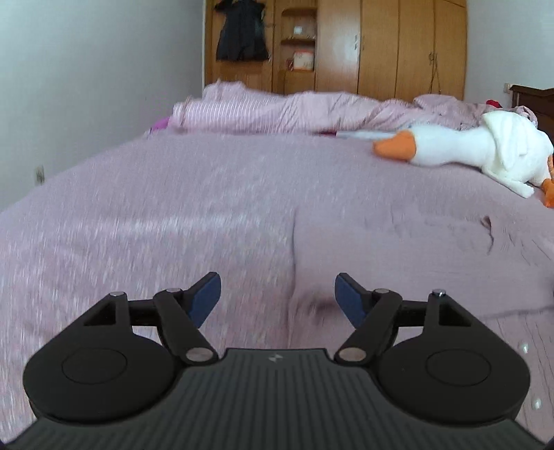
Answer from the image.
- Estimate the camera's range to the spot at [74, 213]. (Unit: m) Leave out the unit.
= 0.346
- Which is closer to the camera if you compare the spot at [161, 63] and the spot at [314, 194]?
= spot at [314, 194]
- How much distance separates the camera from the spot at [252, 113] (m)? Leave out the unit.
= 0.801
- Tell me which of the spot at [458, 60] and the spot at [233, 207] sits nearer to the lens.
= spot at [233, 207]
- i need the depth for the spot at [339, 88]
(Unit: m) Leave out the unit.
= 2.348
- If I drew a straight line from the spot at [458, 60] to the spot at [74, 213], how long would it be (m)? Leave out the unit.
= 3.232
